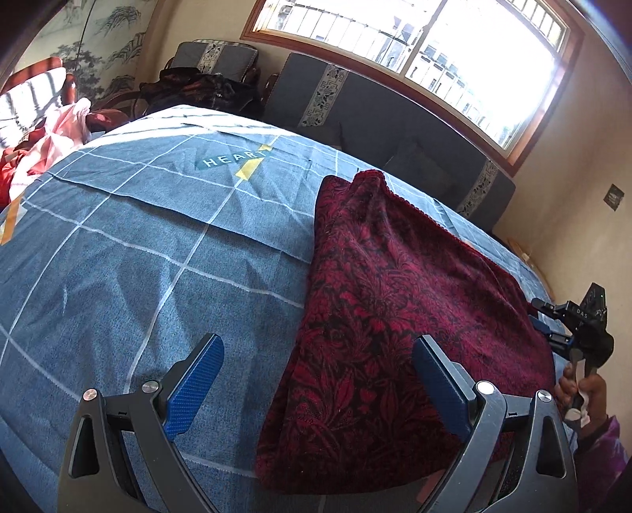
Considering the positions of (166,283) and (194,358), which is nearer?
(194,358)

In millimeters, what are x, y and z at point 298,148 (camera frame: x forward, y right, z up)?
(422, -34, 225)

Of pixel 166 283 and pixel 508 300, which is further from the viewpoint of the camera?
pixel 508 300

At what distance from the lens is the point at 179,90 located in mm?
716

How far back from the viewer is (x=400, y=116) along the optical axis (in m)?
1.040

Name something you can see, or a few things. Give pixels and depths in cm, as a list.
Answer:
- dark red patterned garment [395,324]: 12.7 cm
- dark sofa [387,134]: 110.2 cm
- blue checked bedspread [138,257]: 15.4 cm

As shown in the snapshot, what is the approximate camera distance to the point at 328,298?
12.7 cm

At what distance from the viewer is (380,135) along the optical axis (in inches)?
43.63

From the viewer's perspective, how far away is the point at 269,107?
107.6cm

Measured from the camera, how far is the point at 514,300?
230mm

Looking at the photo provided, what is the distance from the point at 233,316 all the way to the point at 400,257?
0.129m

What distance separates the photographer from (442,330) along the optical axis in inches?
5.62

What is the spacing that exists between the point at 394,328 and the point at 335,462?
0.076m

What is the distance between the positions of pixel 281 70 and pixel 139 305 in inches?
58.92

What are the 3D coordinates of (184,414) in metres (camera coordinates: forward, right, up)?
(0.067, -0.048, -0.054)

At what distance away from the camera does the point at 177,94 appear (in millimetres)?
677

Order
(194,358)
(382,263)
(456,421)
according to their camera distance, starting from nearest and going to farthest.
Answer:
(456,421)
(194,358)
(382,263)

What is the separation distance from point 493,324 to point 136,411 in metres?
0.266
